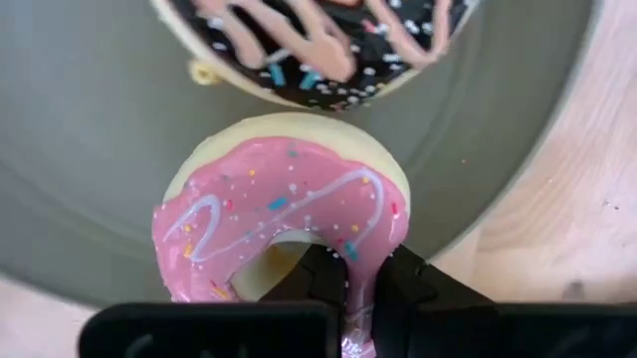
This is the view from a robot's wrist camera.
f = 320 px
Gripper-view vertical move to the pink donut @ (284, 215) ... up
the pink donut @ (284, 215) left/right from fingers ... 0.8 inches to the left
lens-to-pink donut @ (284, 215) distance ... 3.1 inches
